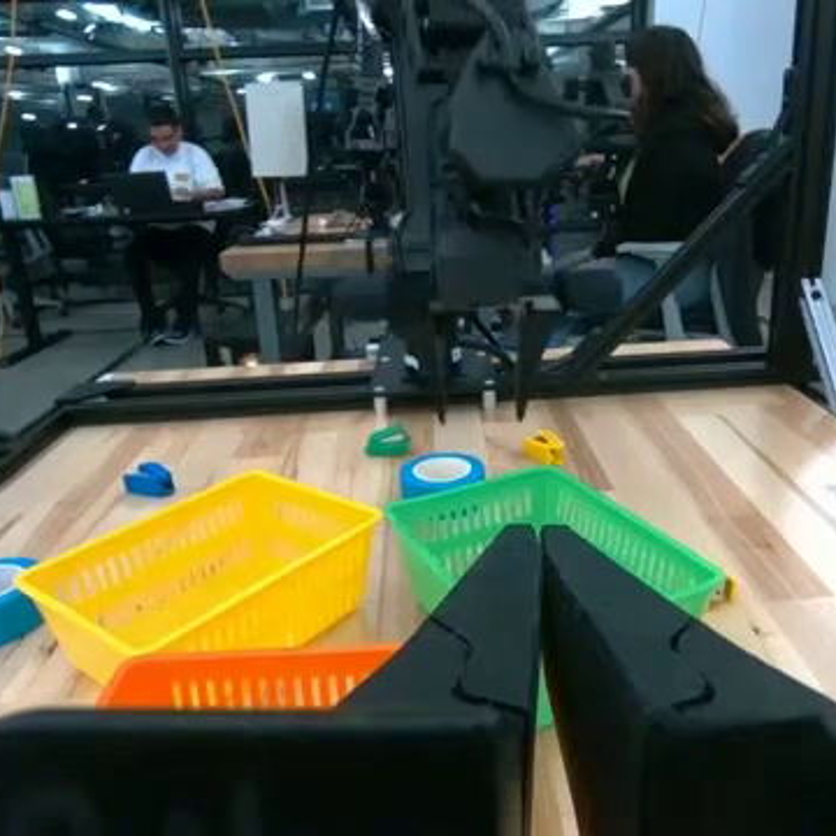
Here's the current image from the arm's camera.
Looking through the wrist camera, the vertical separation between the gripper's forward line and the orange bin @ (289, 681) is 141 mm down.
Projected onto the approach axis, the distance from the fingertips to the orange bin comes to 147 mm.
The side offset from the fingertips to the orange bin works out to 83 mm to the left.
